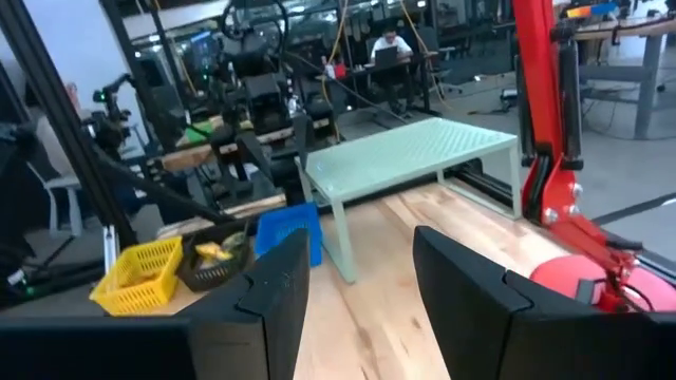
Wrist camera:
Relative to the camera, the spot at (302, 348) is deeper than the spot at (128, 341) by 39.8 cm.
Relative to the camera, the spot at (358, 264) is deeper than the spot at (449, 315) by 48.8 cm.
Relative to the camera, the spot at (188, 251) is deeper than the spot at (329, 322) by 15.6 cm.
